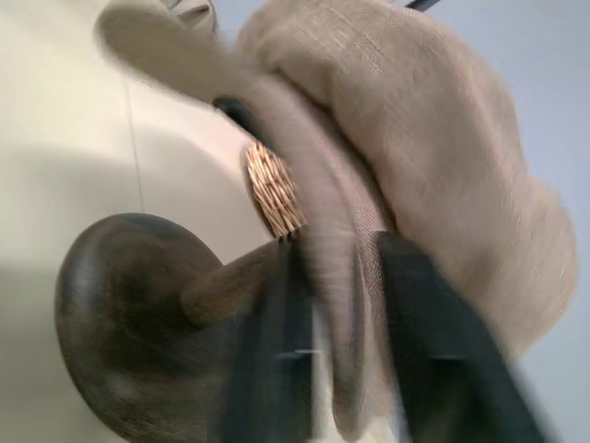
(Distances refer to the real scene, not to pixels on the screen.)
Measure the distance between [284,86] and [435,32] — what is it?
0.045 meters

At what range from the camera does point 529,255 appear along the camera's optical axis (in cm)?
9.9

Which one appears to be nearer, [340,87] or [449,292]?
[449,292]

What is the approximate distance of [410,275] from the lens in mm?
78

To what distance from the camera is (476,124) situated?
3.77 inches

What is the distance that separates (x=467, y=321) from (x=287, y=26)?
0.325ft

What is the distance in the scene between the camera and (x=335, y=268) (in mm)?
85

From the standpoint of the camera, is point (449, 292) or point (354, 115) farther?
point (354, 115)

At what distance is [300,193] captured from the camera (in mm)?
96

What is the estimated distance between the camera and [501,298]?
9.9 centimetres

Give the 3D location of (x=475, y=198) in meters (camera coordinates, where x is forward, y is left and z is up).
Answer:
(0.097, -0.050, 0.006)

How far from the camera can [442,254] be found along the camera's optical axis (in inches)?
3.93

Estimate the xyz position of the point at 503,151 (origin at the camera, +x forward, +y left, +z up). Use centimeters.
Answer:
(9.8, -5.8, 1.9)

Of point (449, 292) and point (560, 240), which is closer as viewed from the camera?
point (449, 292)

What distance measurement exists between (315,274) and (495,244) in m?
0.051

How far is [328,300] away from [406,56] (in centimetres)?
7.1

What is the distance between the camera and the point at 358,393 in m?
0.085

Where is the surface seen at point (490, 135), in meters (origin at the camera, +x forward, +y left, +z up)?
(0.096, -0.053, 0.023)

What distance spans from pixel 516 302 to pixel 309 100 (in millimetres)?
84

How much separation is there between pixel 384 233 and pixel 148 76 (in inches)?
3.38

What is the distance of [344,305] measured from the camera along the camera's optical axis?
0.272 feet
